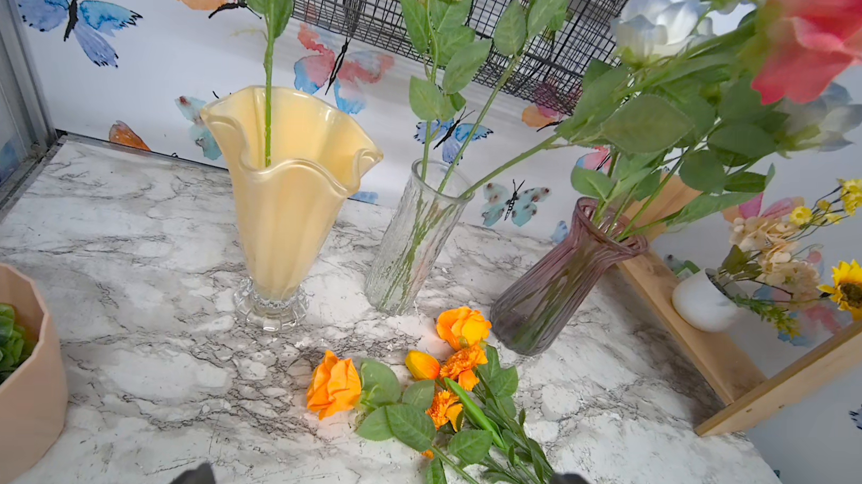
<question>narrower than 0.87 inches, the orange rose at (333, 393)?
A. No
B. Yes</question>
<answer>A</answer>
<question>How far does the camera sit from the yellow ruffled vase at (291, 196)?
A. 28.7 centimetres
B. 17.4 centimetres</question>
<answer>A</answer>
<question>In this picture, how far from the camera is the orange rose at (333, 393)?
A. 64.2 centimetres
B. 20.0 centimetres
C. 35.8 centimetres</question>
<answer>C</answer>
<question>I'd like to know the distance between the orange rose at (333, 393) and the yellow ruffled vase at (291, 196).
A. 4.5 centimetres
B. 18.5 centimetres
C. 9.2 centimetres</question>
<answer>B</answer>
